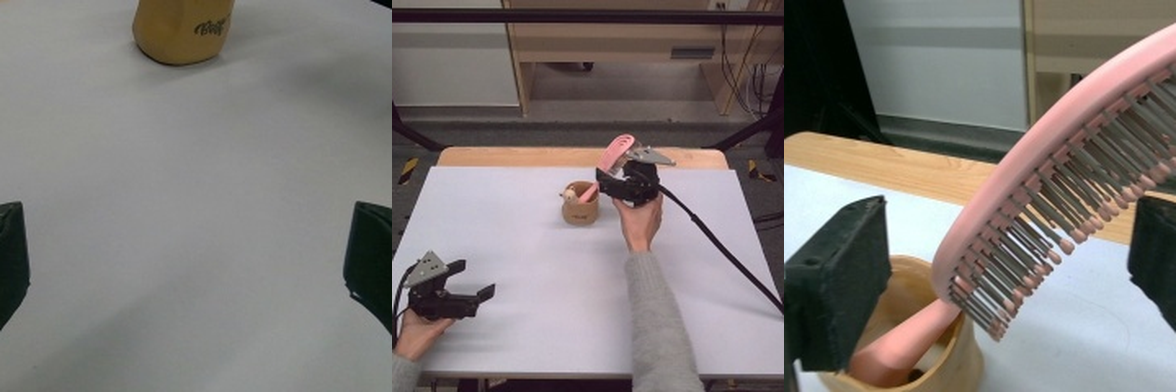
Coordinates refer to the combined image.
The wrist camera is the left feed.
Prompt: distance from camera to the spot at (162, 93), in millimetres?
Response: 273

Prompt: Could you estimate how far the cup located at (180, 31) is from the camera, in millimetres?
Response: 284

Prompt: What distance separates the spot at (376, 36) from the camera, in millimetres?
Response: 459

Prompt: Distance from camera to the spot at (247, 258): does it exceed 310 millimeters?
Response: nope

Prompt: I want the one farther from the camera, the spot at (245, 223) or the spot at (93, 93).
Response: spot at (93, 93)

Prompt: Find which of the spot at (365, 157) and the spot at (41, 242) lies farther from the camera.
Response: spot at (365, 157)

Prompt: Let me check the distance from the cup located at (180, 31) to the spot at (41, 242). In millimetres, please.
Response: 206

Prompt: how far between the spot at (93, 93) and the spot at (245, 223)
In millimetres, please.
Response: 146

